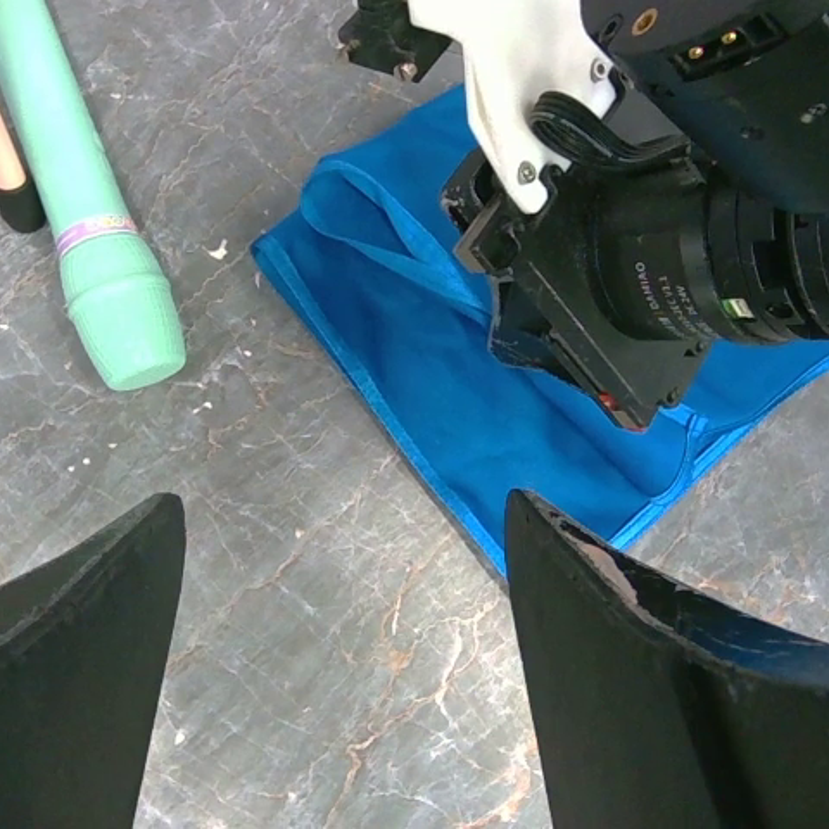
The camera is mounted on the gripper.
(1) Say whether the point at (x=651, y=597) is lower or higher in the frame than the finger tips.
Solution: In the frame, the point at (x=651, y=597) appears lower than the finger tips.
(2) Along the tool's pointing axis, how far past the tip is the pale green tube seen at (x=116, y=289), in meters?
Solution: The pale green tube seen at (x=116, y=289): 0.157 m.
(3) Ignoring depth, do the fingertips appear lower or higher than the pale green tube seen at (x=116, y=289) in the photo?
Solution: In the photo, the fingertips appear lower than the pale green tube seen at (x=116, y=289).
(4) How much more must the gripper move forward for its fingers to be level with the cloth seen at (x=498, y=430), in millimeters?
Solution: Approximately 155 mm.
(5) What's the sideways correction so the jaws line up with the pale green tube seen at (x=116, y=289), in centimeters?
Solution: Close to 9.4 cm left.
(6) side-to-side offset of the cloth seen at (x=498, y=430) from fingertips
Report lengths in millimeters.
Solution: Just about 78 mm right.
